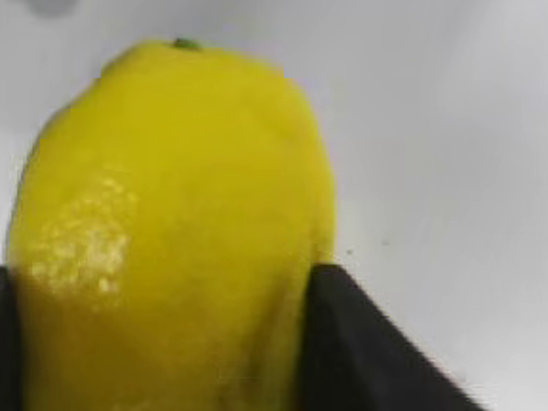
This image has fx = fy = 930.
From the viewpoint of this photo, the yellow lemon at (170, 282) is 10.9 centimetres away.
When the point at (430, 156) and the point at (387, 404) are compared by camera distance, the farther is the point at (430, 156).
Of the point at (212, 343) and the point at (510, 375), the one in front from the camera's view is the point at (212, 343).
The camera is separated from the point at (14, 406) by 10.6 centimetres.
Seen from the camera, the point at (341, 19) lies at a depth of 18.2 centimetres.
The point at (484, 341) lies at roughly 18.6 centimetres from the camera.
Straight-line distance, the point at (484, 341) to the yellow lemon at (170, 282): 9.4 centimetres.
